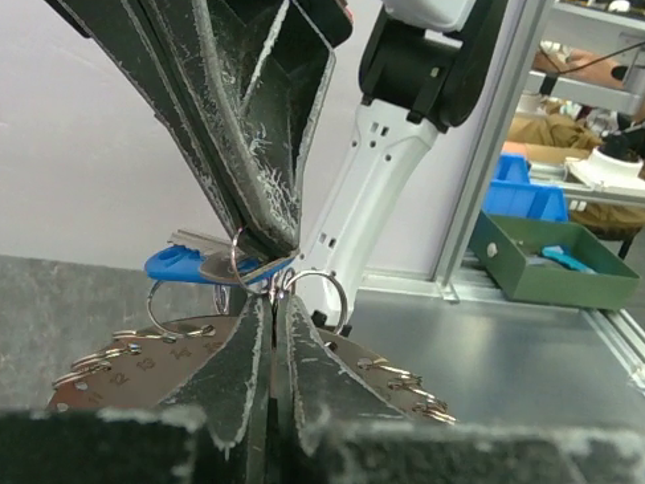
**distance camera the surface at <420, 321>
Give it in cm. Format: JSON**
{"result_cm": 79.6}

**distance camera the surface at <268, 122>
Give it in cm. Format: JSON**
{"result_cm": 15.6}

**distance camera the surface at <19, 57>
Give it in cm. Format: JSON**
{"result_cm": 67.5}

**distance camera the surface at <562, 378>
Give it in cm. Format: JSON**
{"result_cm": 74.7}

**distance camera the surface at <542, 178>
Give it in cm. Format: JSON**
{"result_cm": 135.3}

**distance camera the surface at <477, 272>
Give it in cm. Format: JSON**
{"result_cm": 94.5}

